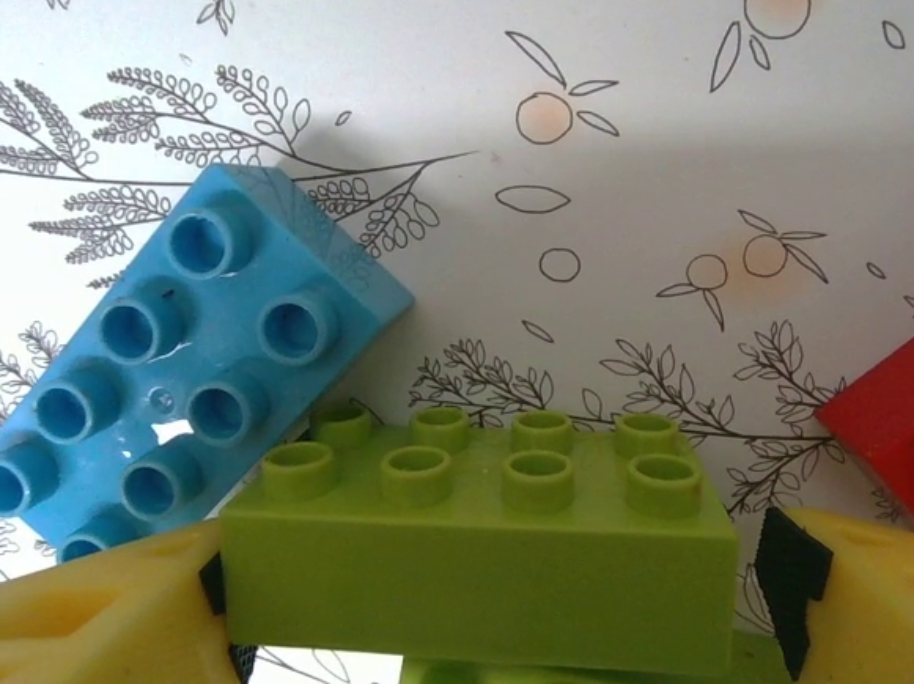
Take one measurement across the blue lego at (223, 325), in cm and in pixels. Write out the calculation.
True size ~ 6.5 cm
Opposite edges: (32, 527), (327, 217)
Apparent size = sqrt((327 - 32)**2 + (527 - 217)**2) = 428 px
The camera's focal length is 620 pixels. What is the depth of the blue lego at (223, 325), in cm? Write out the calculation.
Distance from the camera = focal length * true size / apparent size = 620 * 6.5 / 428 = 9.4 cm
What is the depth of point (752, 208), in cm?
9.4
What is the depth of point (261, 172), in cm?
9.2
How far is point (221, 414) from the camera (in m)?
0.087
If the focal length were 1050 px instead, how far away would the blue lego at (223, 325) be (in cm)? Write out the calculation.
Distance from the camera = focal length * true size / apparent size = 1050 * 6.5 / 428 = 15.9 cm
